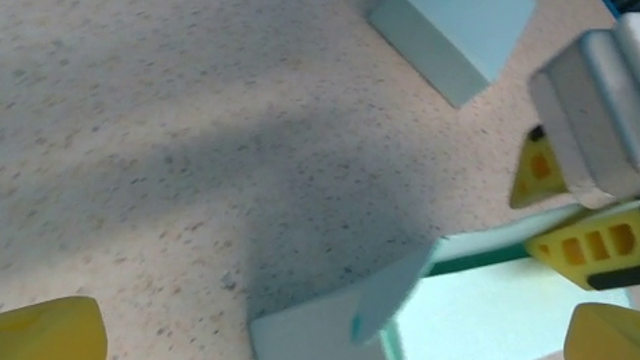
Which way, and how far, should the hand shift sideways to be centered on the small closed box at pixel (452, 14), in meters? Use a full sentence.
Laterally, the small closed box at pixel (452, 14) lies away from the gripper tips by 0.090 m right.
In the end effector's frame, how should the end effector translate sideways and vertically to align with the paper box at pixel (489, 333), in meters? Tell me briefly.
You'd move 0.058 m right and 0.082 m down.
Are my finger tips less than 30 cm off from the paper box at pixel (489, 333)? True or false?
true
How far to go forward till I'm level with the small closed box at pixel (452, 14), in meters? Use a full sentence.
Only counting the approach direction, the small closed box at pixel (452, 14) is forward of the fingertip plane by 0.337 m.
